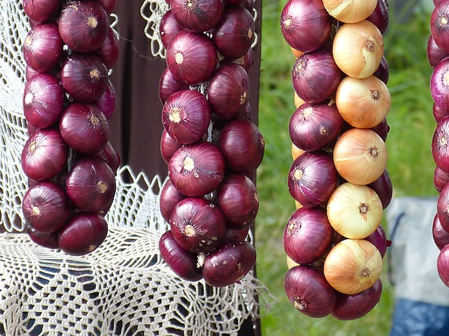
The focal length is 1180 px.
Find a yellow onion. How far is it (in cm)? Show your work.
Location: (354, 210)
Edges: (331, 194), (376, 227)
Apparent span = √((376 - 331)² + (227 - 194)²) = 56 px
Actual span ≈ 5.6 cm
Depth = focal length · actual span / apparent span = 1180 · 5.6 / 56 = 118.0 cm
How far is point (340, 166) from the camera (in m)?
1.203
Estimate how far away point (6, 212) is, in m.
1.635
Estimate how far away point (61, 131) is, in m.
1.235
